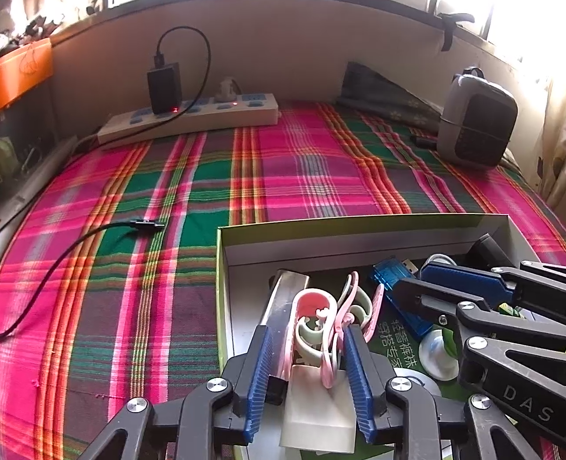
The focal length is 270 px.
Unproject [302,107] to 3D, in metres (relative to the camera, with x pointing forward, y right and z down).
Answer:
(0.405, 0.028, -0.197)

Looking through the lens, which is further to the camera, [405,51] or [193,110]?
[405,51]

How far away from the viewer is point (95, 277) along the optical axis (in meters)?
0.17

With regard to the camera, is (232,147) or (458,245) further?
(232,147)

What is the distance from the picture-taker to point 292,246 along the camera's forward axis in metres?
0.17

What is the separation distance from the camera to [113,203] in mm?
224

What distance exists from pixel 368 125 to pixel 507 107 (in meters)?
0.21

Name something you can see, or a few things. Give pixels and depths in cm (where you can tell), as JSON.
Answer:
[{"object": "power strip", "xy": [187, 115], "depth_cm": 31.6}, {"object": "loose black cable", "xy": [47, 275]}, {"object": "white block", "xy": [319, 417], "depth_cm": 9.4}, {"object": "shallow green-rimmed box", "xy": [349, 223], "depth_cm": 16.4}, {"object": "grey heater", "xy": [474, 126], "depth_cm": 26.8}]

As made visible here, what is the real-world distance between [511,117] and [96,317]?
19.41 inches

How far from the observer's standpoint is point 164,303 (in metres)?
0.15

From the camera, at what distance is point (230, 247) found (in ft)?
0.53

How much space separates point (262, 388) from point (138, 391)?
8.5cm

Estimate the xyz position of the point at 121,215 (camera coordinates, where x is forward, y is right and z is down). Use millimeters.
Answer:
(212, -144, -17)

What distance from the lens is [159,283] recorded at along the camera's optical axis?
0.16m

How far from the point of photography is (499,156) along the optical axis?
0.948ft

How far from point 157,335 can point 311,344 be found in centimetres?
9.1

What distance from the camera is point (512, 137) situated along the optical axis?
0.47 meters

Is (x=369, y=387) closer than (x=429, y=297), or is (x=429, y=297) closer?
(x=369, y=387)
